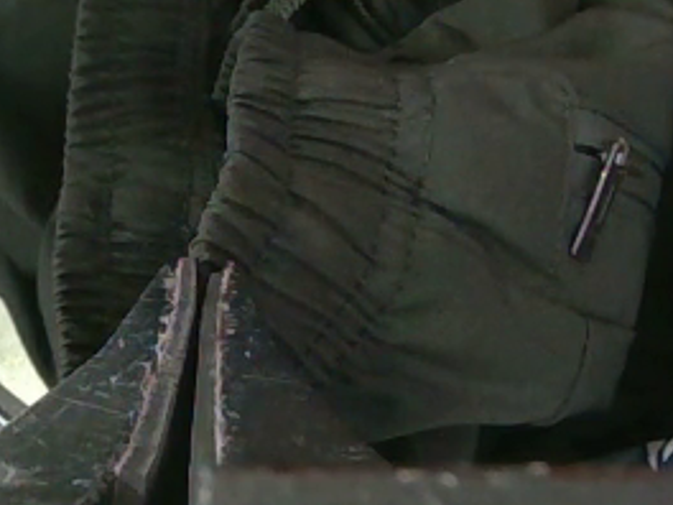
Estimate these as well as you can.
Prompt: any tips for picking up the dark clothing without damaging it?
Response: pinch a fold of the fabric gently and lift slowly so the zipper pull doesn't snag.

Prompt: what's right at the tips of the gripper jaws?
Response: dark gathered fabric

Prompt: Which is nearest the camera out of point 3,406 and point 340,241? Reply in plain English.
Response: Checking point 3,406 against point 340,241, the one with less depth is point 340,241.

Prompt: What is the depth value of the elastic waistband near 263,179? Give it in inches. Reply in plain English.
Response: In camera coordinates, the elastic waistband near 263,179 has a depth of 6.8 inches.

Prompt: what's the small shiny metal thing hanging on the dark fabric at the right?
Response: it looks like a zipper pull on the garment's pocket.

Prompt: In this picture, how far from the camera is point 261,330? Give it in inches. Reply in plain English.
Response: Relative to the camera, point 261,330 sits at a depth of 4.6 inches.

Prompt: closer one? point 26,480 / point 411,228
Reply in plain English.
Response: Of point 26,480 and point 411,228, the camera is closer to point 26,480.

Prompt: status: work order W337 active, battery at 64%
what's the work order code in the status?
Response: W337

